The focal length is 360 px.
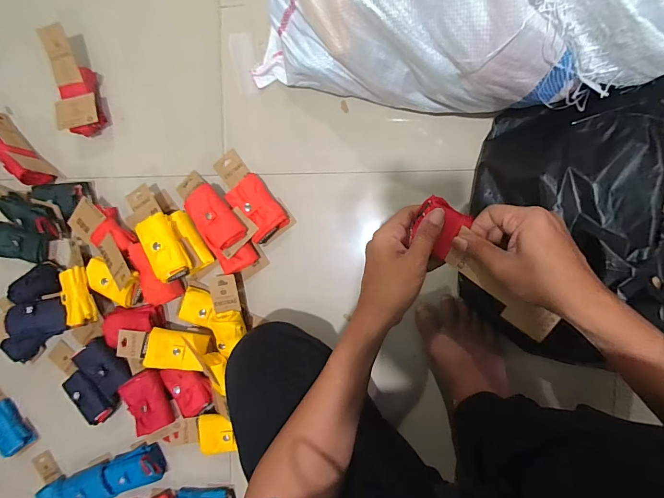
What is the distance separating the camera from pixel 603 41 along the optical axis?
32.0 centimetres

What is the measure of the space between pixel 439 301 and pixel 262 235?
29.1 centimetres

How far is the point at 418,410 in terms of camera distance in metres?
0.568

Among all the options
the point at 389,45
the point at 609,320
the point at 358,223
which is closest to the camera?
the point at 609,320

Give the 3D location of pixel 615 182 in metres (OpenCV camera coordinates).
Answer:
(0.304, -0.071, 0.387)

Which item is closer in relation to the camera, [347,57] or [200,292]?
[347,57]

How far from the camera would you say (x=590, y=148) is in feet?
1.331

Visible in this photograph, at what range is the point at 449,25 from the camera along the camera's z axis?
0.361 m

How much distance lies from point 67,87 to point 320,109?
1.345 feet

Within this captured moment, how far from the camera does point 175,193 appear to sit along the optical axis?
23.98 inches

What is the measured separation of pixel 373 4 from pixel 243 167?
0.311m

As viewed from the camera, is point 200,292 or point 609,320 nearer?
point 609,320

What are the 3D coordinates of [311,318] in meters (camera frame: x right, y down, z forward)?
(-0.035, 0.117, 0.602)

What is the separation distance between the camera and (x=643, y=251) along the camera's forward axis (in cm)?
35.9

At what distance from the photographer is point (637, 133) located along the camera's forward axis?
38.2cm

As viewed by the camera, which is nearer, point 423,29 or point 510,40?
point 510,40

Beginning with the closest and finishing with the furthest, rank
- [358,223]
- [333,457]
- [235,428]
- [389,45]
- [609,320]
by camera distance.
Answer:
[609,320] < [333,457] < [389,45] < [235,428] < [358,223]

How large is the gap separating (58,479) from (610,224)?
955mm

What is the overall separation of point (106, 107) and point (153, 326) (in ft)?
1.256

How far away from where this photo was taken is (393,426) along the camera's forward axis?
0.566 metres

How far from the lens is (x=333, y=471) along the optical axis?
37.7 centimetres

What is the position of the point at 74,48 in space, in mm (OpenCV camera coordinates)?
(-427, -332, 597)

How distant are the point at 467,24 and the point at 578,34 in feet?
0.319
